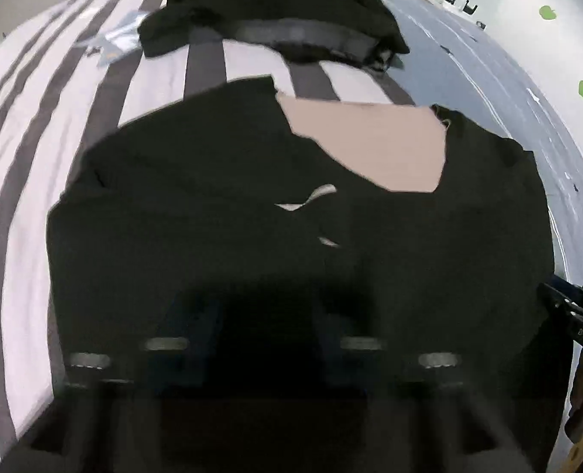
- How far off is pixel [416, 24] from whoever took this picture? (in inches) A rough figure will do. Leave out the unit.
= 16
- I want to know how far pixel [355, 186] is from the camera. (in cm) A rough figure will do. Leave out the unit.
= 18
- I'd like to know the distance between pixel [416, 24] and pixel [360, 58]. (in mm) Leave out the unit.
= 379
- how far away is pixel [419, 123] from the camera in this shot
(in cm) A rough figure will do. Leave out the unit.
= 23
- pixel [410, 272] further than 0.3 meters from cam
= No
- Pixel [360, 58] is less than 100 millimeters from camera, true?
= No
